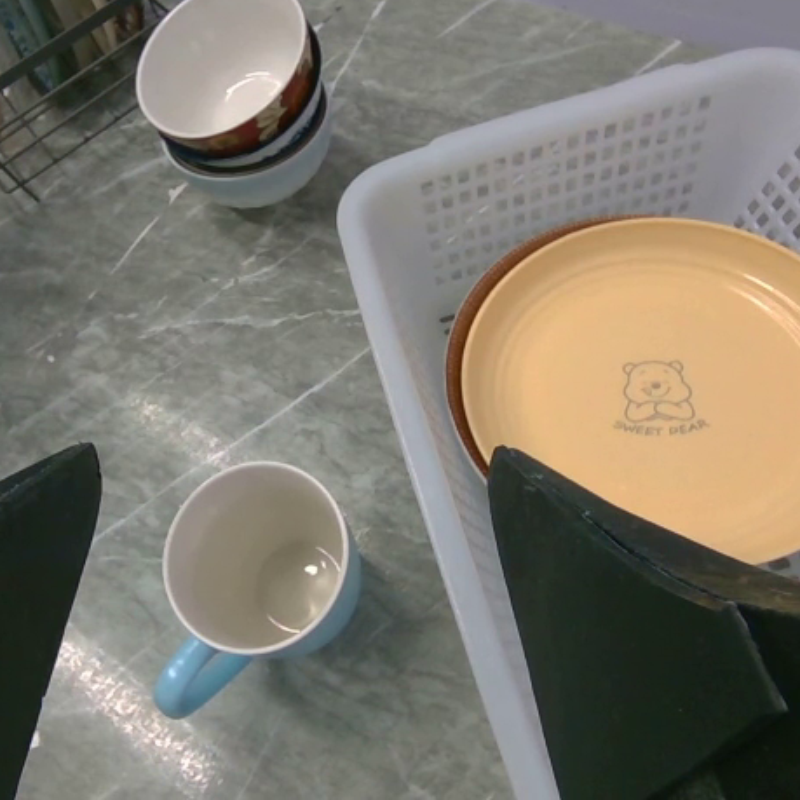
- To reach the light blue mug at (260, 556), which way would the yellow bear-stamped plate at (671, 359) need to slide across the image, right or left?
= left
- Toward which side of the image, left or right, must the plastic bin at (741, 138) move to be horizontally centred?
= left
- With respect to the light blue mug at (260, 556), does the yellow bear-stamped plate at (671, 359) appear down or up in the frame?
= up
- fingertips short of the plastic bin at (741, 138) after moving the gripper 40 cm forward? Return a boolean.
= False
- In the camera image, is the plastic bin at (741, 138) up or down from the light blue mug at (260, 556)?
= up
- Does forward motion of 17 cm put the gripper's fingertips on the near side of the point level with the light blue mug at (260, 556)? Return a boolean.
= False
